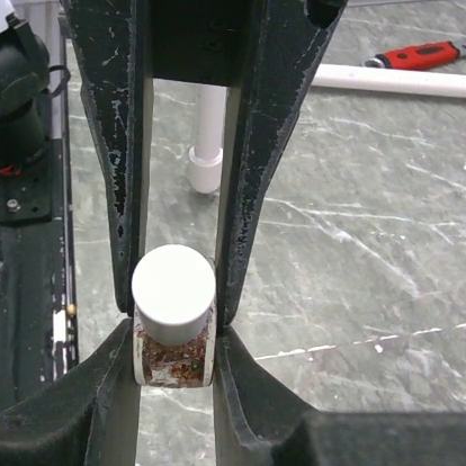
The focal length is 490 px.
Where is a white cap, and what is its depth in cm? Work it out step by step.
Pixel: (175, 281)
Opposite edges: (133, 294), (214, 294)
Size in the image = 214 − 133 = 81 px
Real size ≈ 1.5 cm
Depth = focal length × real size / size in the image = 490 × 1.5 / 81 = 9.1 cm
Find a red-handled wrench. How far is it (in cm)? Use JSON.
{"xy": [430, 55], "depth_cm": 62.1}
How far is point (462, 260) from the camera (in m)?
0.47
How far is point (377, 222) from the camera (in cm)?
49.5
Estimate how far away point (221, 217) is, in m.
0.13
